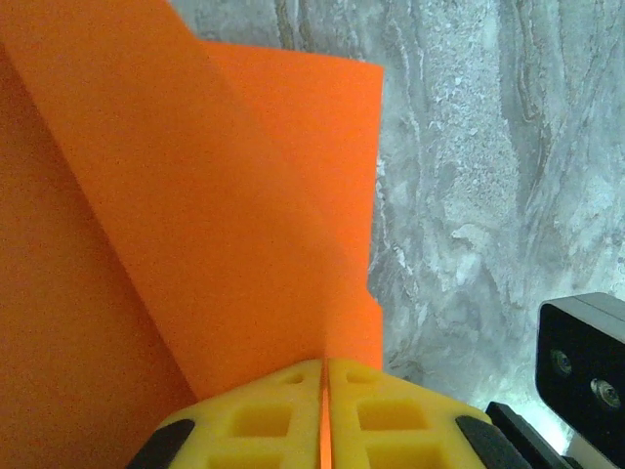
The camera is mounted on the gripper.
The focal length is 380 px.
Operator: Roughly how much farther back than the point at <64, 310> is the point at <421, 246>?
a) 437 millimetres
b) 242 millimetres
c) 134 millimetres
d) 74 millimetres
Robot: d
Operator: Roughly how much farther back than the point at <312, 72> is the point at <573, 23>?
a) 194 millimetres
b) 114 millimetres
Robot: b
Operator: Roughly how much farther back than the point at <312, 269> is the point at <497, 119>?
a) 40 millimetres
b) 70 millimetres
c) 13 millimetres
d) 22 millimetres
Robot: b
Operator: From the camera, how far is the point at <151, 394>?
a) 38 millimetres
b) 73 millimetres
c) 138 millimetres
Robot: b
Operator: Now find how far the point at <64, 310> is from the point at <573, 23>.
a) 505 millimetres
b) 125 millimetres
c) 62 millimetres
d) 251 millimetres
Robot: d
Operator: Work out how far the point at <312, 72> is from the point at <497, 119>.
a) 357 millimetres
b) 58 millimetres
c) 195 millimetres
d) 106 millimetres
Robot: d
